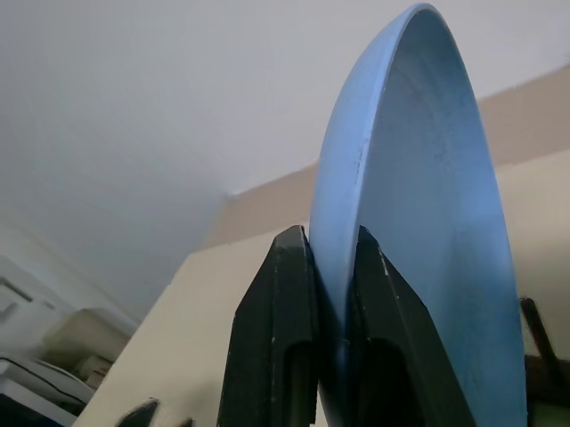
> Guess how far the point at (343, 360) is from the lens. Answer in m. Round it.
0.07 m
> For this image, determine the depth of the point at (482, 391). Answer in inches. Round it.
7 in
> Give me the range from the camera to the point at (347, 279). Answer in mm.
67 mm
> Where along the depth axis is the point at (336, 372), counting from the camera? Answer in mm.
66 mm
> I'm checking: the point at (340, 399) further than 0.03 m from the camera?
yes
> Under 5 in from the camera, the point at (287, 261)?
yes
